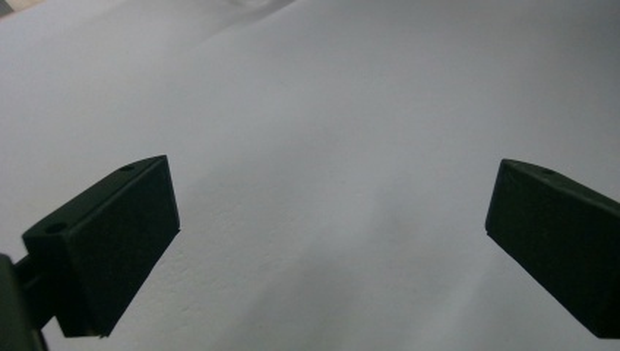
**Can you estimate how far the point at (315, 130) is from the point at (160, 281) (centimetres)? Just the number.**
11.5

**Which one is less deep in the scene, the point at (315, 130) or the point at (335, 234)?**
point at (335, 234)

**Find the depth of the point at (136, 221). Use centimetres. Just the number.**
7.5

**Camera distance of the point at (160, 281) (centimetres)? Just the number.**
14.9

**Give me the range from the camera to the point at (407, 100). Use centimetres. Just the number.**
20.2

